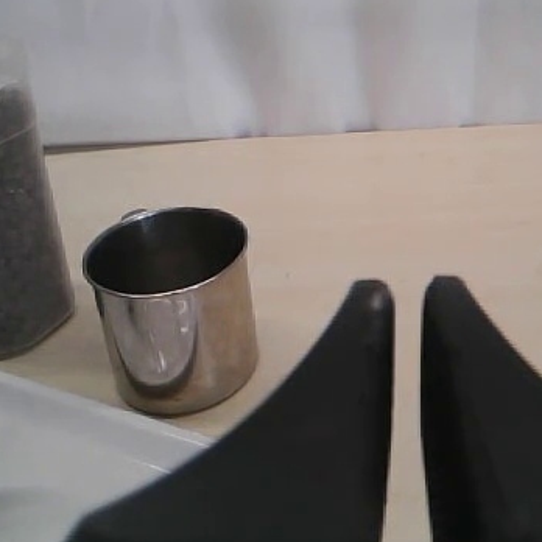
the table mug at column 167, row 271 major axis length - 4.4 in
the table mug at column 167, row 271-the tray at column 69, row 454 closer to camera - the tray
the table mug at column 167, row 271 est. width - 3.0 in
